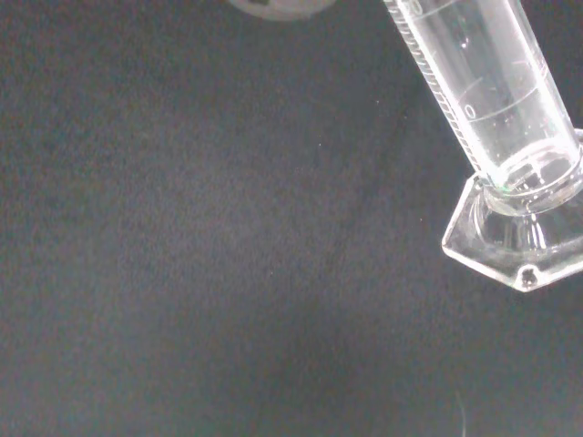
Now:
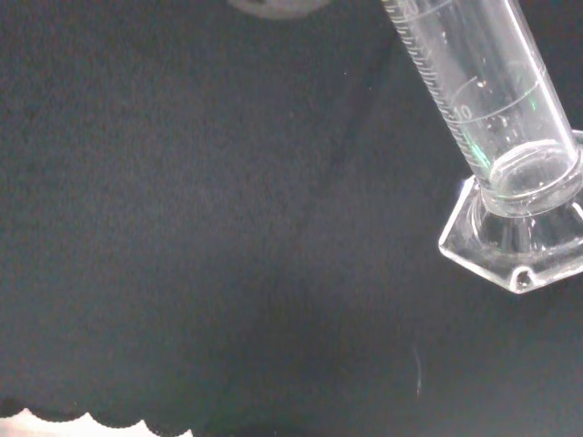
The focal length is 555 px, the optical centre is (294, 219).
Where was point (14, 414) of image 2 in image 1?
out of view
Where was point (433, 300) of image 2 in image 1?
[477, 343]
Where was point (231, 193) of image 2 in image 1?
[257, 227]
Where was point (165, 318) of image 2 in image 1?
[188, 358]
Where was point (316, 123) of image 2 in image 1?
[346, 153]
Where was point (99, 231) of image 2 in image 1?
[120, 267]
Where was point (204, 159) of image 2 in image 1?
[228, 192]
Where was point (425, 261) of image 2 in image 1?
[469, 301]
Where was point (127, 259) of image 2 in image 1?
[149, 295]
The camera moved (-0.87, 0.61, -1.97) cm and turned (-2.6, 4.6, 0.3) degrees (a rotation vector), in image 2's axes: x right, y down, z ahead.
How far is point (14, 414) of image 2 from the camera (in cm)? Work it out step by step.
In image 1: out of view, so can't triangulate
Estimated depth ≈ 35.3 cm
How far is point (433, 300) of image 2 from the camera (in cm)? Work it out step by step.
In image 1: (477, 343)
Lens distortion: small
With the camera's turn undone = (477, 343) rotated by (2.6, -4.6, -0.3) degrees = (428, 313)
Shift in y = 313 − 300 = 13 px
Pixels from centre = 313 − 219 = 94 px
Depth = (focal length × move down − pixels from centre × move ahead) ÷ shift = (555 × 0.61 − 94 × (-1.97)) ÷ 13 = (338.55 − (-185.18)) ÷ 13 = 523.73 ÷ 13 = 40.3 cm
